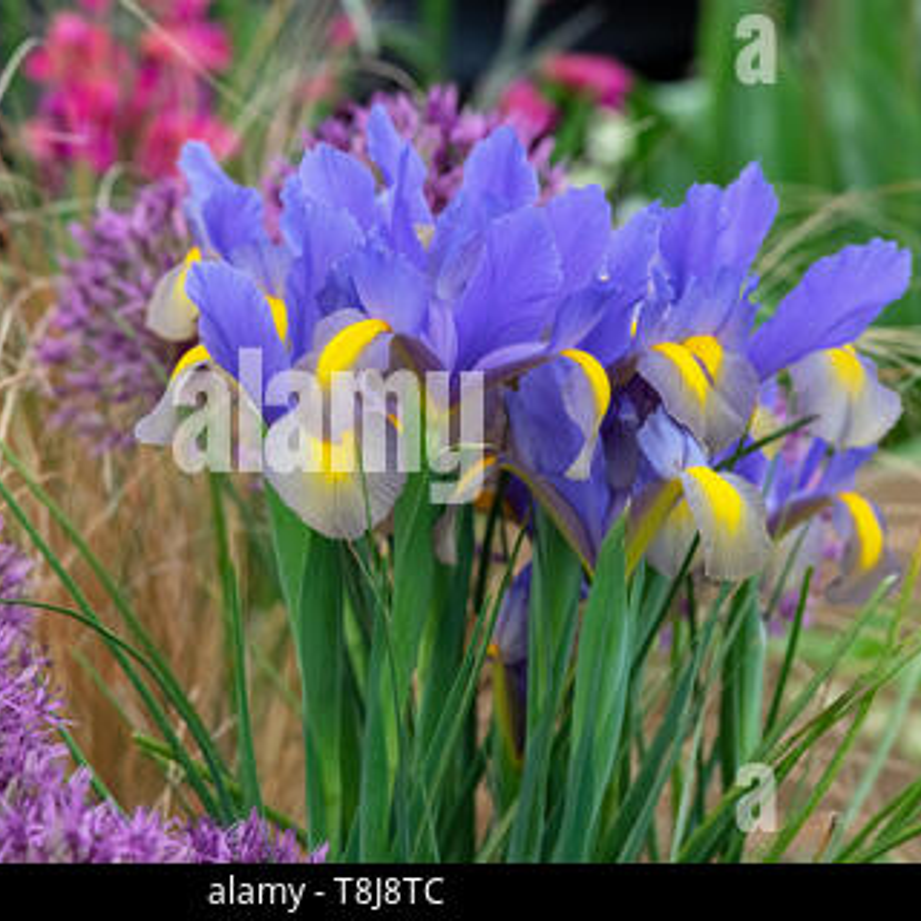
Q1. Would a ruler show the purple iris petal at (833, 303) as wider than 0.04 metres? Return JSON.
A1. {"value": false}

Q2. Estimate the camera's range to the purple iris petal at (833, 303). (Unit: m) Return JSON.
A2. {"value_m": 0.544}

